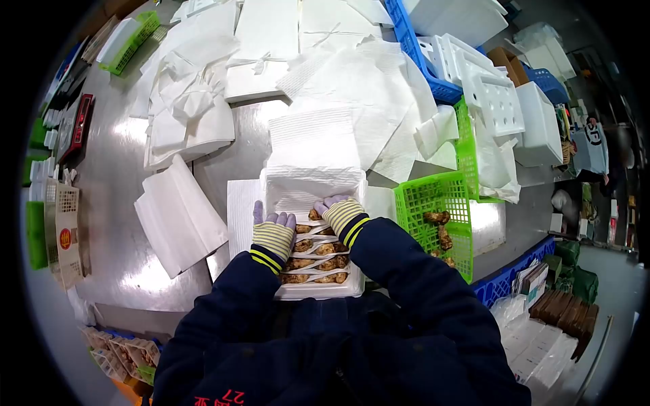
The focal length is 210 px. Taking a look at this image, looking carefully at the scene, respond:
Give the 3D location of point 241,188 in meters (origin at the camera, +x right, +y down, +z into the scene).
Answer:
(-0.243, -0.073, 0.488)

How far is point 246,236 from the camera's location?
498 millimetres

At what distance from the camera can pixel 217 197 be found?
1.566 feet

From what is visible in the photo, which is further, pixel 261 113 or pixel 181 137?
pixel 261 113

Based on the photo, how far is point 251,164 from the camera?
48.7 cm

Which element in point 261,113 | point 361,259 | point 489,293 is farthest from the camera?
point 489,293

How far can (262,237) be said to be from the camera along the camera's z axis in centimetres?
39.4

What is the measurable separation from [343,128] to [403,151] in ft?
0.62

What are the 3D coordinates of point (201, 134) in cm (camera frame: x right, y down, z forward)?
(-34.2, -20.8, 41.3)

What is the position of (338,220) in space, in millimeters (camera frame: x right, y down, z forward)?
(2, 7, 413)

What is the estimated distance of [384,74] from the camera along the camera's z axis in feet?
1.67

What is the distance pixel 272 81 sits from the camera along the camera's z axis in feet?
1.45

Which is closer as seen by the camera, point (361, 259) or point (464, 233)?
point (361, 259)

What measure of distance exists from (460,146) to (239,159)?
0.65 metres

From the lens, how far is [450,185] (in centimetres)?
56.2

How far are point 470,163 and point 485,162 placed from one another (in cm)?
6.0

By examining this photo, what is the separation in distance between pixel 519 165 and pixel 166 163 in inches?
53.98

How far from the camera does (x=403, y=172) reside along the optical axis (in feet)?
1.85

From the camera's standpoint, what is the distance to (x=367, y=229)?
1.245 feet

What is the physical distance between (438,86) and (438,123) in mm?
138

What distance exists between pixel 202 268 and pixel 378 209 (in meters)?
0.52

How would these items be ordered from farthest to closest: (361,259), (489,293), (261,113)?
(489,293)
(261,113)
(361,259)
